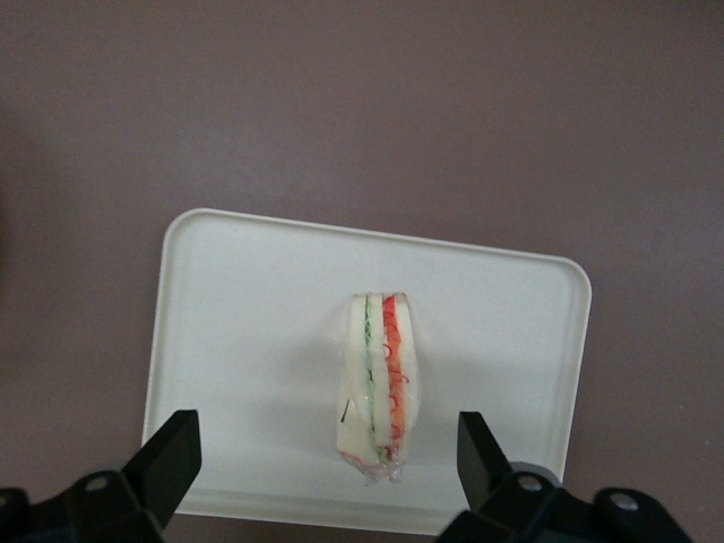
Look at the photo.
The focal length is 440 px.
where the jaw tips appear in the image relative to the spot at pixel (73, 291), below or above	below
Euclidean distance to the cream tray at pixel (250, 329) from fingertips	23.7 centimeters
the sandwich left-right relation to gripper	right
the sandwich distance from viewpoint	32.9 centimeters
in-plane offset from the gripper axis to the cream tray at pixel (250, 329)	left: 8.7 centimeters, then down: 3.0 centimeters
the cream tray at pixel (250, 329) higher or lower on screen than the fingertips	higher
